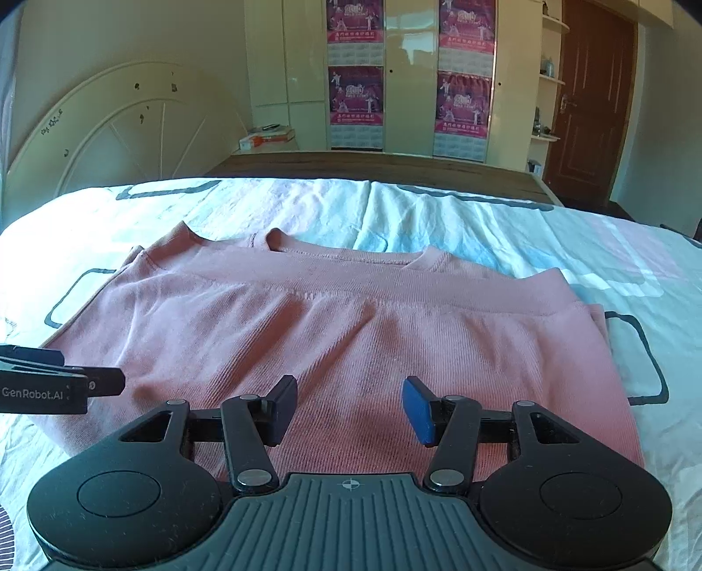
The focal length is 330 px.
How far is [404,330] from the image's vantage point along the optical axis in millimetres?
236

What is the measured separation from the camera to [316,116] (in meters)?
2.077

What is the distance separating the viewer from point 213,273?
0.977ft

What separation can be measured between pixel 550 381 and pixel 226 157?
2.144m

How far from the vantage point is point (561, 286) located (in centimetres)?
24.7

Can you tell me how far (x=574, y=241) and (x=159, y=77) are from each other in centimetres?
170.7

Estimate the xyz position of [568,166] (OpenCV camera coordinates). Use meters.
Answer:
(1.968, -1.246, 2.303)

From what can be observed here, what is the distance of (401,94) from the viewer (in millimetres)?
1889

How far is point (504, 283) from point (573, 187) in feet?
10.111

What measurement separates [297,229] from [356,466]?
28.1cm

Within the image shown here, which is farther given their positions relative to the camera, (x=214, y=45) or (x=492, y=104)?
(x=492, y=104)

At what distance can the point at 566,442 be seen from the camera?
0.064m

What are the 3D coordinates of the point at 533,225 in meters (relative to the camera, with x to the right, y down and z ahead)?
(0.238, -0.103, 0.373)

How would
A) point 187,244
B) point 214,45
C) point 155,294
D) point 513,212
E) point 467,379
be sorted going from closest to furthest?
1. point 467,379
2. point 155,294
3. point 187,244
4. point 513,212
5. point 214,45

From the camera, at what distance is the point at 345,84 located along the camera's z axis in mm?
1899

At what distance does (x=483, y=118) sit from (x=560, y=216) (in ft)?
6.530

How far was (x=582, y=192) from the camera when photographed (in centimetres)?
242.3

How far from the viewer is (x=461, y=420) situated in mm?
80

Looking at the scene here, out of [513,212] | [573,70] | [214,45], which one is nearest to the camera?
[513,212]

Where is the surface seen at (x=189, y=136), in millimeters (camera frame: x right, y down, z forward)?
(-864, -895, 1431)

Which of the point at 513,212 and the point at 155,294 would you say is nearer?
the point at 155,294

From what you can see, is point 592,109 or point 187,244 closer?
point 187,244

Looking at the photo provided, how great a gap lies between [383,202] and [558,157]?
2.844 m
